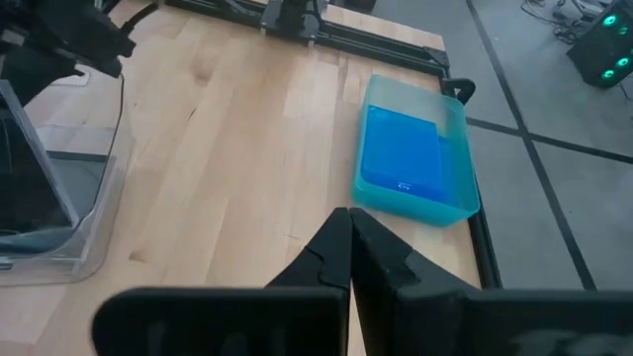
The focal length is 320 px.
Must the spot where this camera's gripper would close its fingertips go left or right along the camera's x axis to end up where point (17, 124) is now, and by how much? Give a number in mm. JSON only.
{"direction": "left", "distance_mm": 263}

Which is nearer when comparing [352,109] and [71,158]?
[71,158]

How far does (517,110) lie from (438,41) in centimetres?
181.2

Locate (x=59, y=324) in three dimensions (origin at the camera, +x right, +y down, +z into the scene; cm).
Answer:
(-26.3, 15.5, 32.7)

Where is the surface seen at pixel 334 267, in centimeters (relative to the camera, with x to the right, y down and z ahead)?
(0.4, 2.0, 6.8)

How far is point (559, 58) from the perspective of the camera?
2.88 meters

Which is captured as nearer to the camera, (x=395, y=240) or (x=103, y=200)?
(x=395, y=240)

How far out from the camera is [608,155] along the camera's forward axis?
2201 mm

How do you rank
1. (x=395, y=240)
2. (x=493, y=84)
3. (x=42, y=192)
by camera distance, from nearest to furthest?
(x=395, y=240) → (x=42, y=192) → (x=493, y=84)

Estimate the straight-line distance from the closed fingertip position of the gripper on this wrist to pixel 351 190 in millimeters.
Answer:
389

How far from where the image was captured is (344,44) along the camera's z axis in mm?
713

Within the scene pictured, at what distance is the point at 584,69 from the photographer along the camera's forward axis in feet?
9.21

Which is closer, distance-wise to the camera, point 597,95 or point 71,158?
point 71,158

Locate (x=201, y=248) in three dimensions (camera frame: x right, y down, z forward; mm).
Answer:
(-144, 93, 403)

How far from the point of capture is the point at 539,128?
219.7 cm

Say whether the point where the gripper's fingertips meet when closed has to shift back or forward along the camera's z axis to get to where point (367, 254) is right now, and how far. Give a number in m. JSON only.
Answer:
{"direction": "back", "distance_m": 0.032}

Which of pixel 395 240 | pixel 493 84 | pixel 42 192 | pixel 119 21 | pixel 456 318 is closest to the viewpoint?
pixel 456 318

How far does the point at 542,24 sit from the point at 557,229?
8.546 feet

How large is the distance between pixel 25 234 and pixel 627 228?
8.568 feet

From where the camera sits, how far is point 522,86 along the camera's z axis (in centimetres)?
245.7

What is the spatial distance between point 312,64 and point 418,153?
29.4 centimetres

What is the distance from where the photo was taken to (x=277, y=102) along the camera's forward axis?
583 mm

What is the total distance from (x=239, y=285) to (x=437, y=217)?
0.976 feet

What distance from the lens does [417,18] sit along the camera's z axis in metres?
2.69

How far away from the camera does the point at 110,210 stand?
1.309 ft

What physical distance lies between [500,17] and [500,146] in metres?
1.88

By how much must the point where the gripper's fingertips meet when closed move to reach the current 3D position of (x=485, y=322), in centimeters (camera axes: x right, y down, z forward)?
(0.8, -0.3, -7.5)
